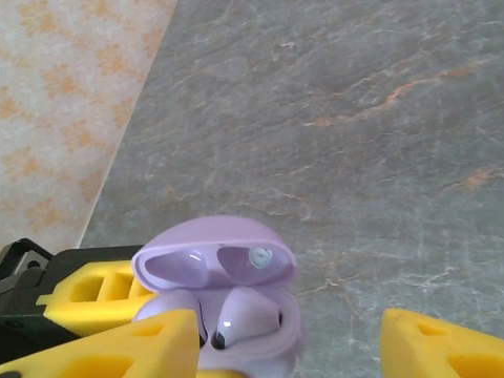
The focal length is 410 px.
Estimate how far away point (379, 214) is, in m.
0.360
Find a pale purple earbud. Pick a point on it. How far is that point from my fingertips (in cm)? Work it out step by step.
Where the fingertips would meet: at (289, 327), depth ~ 9.3 cm
Pale purple earbud: at (249, 315), depth ~ 10.5 cm
Forward = object depth - fingertip depth = 10.5 - 9.3 = 1.2 cm
Right of the fingertips ~ -1.0 cm
Down from the fingertips ~ 0.1 cm
Distance = sqrt(forward**2 + right**2 + down**2) = sqrt(1.2**2 + (-1.0)**2 + 0.1**2) = 1.6 cm
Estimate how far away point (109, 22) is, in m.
0.695
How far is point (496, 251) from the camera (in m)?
0.297
